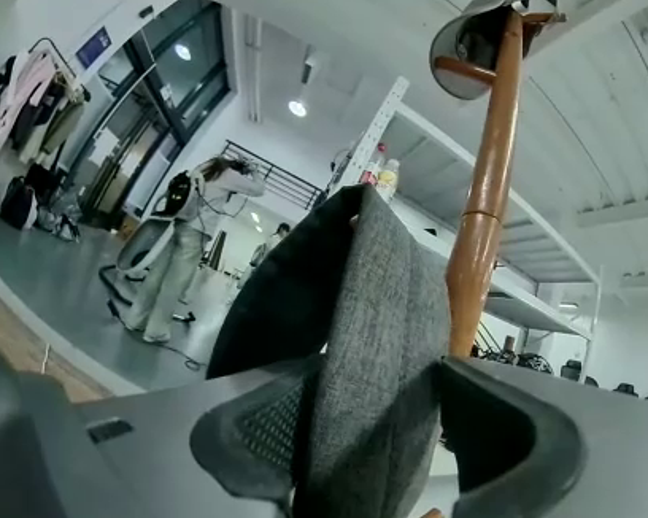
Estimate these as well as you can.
> Find a coat rack and give the pixel.
column 483, row 208
